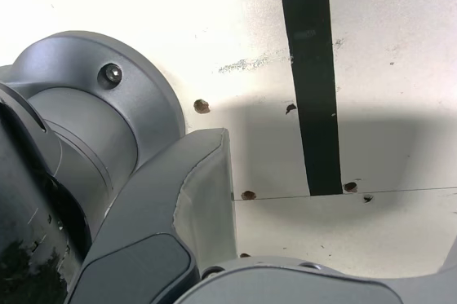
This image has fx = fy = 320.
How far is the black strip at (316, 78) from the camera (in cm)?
15.6
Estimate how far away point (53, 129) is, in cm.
12.7
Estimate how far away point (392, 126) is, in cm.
16.8
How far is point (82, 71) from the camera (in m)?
0.159
